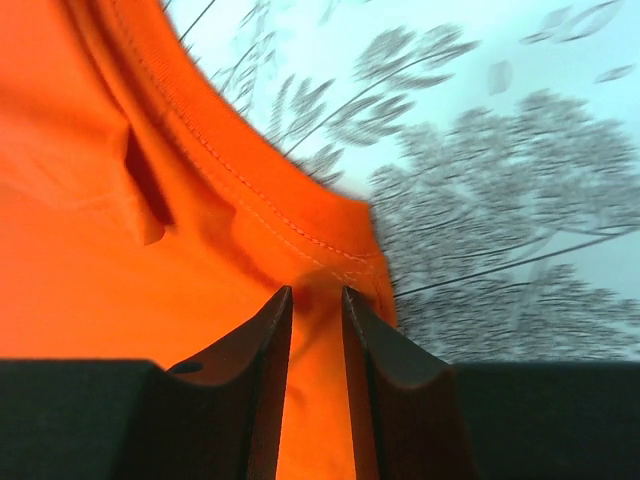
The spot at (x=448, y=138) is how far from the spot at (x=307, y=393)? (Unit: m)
0.126 m
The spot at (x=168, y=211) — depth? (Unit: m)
0.165 m
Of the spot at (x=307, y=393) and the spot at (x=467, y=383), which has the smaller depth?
the spot at (x=467, y=383)
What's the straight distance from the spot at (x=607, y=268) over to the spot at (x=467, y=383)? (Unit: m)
0.104 m
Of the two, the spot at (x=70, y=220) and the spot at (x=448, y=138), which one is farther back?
the spot at (x=70, y=220)
